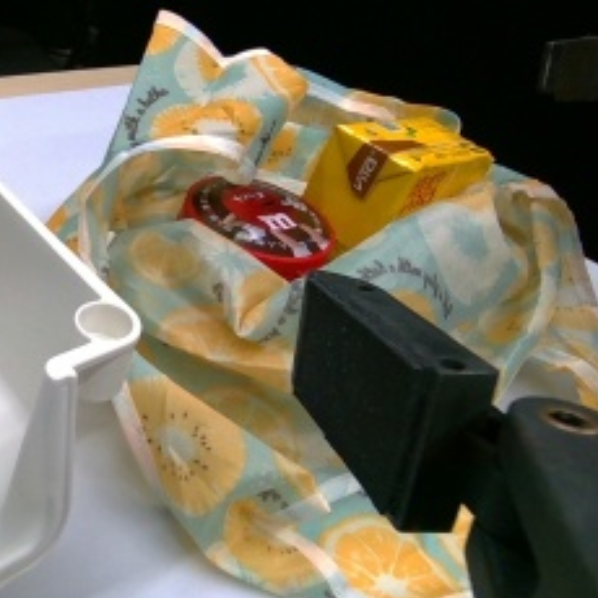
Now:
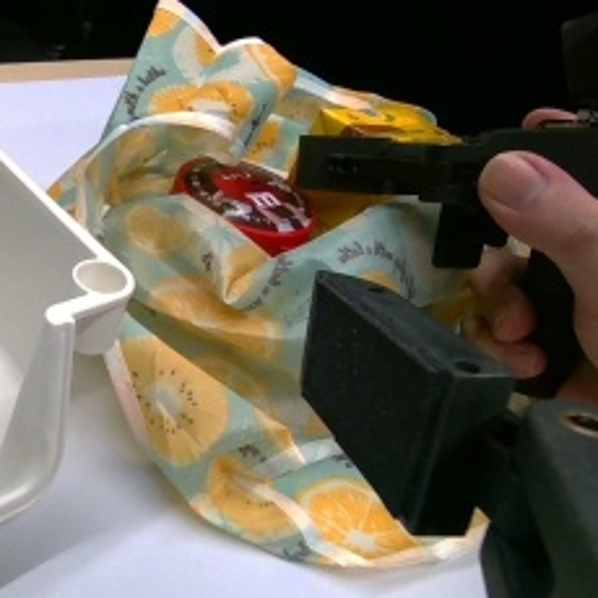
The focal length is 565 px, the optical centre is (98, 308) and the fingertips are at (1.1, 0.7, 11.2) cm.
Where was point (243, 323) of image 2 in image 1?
[259, 355]
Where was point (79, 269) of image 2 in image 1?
[81, 312]
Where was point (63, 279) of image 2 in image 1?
[65, 323]
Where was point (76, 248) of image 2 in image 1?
[79, 287]
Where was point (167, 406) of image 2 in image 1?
[179, 452]
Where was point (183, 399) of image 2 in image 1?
[196, 443]
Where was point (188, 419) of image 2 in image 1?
[202, 466]
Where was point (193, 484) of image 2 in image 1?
[209, 534]
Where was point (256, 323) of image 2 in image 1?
[273, 354]
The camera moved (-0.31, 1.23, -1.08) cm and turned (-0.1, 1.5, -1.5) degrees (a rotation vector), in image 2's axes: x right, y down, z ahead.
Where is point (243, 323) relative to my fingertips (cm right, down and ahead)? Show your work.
In image 1: (259, 355)
Lens distortion: small
Corrected for the turn = (259, 355) rotated by (0.1, -1.5, 1.5) degrees = (242, 358)
Disparity in y = 358 - 323 = 35 px
Pixels from centre = 358 - 308 = 50 px
Depth = (focal length * move down - pixels from centre * move ahead) / disparity = (565 * 1.23 - 50 * (-1.08)) / 35 = (694.95 - (-54)) / 35 = 748.95 / 35 = 21.4 cm
Right of the camera = (x - centre x) * depth / focal length = (243 - 98) * 21.4 / 565 = 5.5 cm
Down from the camera = (y - centre y) * depth / focal length = (323 - 308) * 21.4 / 565 = 0.6 cm
Offset = (right, down, depth) - fingertips = (5.5, 0.6, 21.4) - (1.1, 0.7, 11.2) = (4.4, -0.1, 10.2) cm
Between the fingers? no
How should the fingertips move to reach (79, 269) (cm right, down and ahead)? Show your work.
In image 1: (81, 312)
Lens distortion: small
Corrected for the turn = (81, 312) rotated by (0.1, -1.5, 1.5) degrees = (66, 310)
Disparity in y = 310 - 269 = 41 px
Pixels from centre = 310 - 308 = 2 px
Depth = (focal length * move down - pixels from centre * move ahead) / disparity = (565 * 1.23 - 2 * (-1.08)) / 41 = (694.95 - (-2.16)) / 41 = 697.11 / 41 = 17.0 cm
Right of the camera = (x - centre x) * depth / focal length = (79 - 98) * 17.0 / 565 = -0.6 cm
Down from the camera = (y - centre y) * depth / focal length = (269 - 308) * 17.0 / 565 = -1.2 cm
Offset = (right, down, depth) - fingertips = (-0.6, -1.2, 17.0) - (1.1, 0.7, 11.2) = (-1.7, -1.9, 5.8) cm
Between the fingers? no
